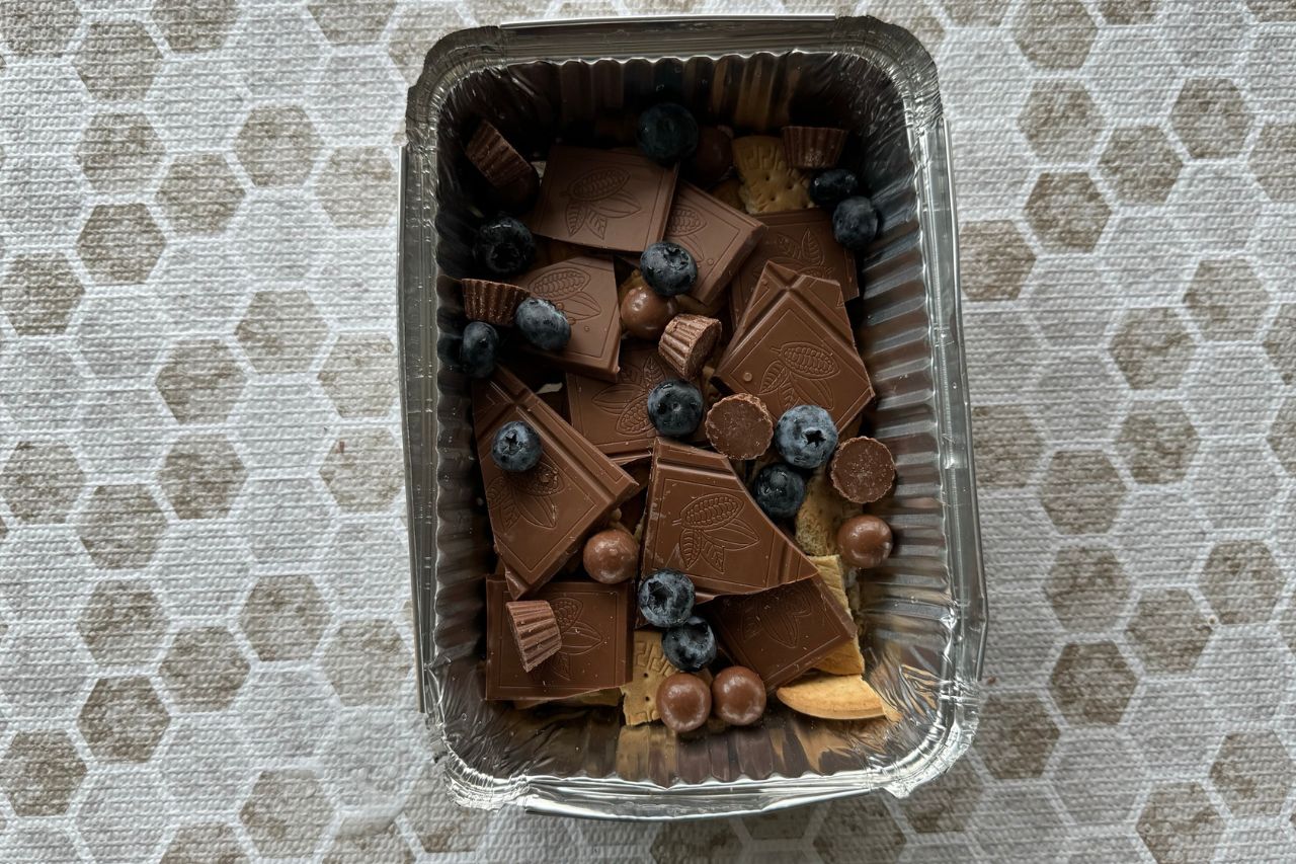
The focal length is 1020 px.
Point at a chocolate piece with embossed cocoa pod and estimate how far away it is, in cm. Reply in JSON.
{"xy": [713, 526], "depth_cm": 27.1}
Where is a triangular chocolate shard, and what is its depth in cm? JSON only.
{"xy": [543, 489], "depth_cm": 27.2}
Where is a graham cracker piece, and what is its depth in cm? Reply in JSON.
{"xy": [768, 176], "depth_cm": 29.1}
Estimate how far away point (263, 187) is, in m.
0.31
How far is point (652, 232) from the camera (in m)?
0.28
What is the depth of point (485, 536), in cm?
28.0
